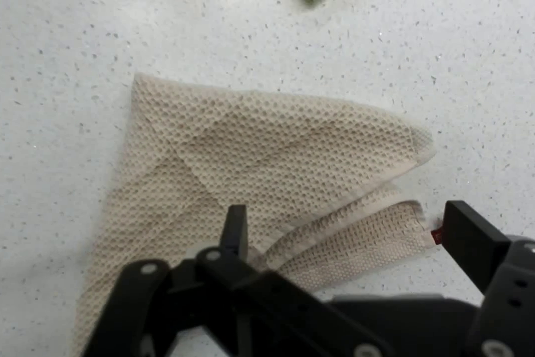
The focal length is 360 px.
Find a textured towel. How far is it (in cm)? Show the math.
Pixel: (294, 155)
Opposite edges: (102, 215), (408, 255)
Span in the image = √((408 - 102)² + (255 - 215)²) = 309 px
True span ≈ 23.0 cm
Depth = focal length · true span / span in the image = 360 · 23.0 / 309 = 26.8 cm
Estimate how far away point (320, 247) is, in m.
0.280
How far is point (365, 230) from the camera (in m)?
0.282
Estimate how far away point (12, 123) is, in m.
0.251
